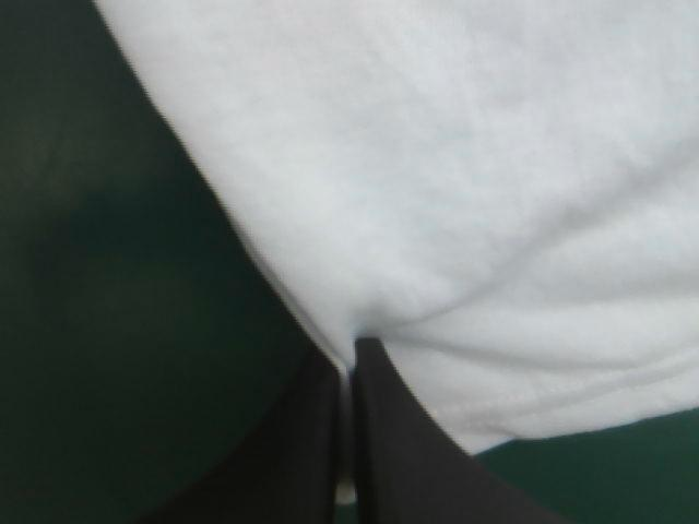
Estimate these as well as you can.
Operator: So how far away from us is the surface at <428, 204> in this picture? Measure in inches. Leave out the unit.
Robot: 4.1
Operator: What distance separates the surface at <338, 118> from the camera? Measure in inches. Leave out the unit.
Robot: 3.8
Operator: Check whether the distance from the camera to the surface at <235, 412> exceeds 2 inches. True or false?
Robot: True.
